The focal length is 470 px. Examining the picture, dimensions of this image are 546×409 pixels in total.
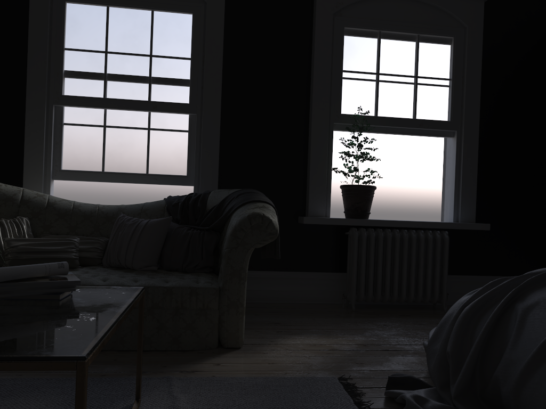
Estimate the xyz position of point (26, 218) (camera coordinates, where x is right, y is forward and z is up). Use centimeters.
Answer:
(-203, 390, -3)

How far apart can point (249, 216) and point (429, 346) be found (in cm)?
141

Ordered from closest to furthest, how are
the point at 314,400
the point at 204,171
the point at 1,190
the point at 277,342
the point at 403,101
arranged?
1. the point at 314,400
2. the point at 277,342
3. the point at 1,190
4. the point at 204,171
5. the point at 403,101

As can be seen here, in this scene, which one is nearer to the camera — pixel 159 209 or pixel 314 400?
pixel 314 400

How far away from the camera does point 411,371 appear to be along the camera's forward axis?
291 centimetres

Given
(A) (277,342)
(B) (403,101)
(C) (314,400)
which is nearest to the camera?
(C) (314,400)

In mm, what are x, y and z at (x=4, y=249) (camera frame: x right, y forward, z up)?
(-2000, 3522, -265)

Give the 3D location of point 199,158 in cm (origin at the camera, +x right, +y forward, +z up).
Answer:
(-74, 476, 55)

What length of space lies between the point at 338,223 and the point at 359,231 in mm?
228

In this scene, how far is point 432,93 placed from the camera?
5.08 m

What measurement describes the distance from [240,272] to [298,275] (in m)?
1.83

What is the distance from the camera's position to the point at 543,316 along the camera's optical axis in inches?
84.2

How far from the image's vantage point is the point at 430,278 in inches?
188

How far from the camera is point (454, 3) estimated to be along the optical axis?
16.6ft

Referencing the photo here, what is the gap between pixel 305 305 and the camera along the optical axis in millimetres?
4839

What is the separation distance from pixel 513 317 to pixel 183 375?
1.77 meters

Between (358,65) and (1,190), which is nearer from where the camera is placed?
(1,190)

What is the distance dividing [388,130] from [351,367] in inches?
114

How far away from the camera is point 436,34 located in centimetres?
506

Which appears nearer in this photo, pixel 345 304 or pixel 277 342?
pixel 277 342

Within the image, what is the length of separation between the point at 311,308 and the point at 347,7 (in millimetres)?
3139

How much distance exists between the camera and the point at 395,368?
2.95 m

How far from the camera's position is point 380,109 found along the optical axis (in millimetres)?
5011
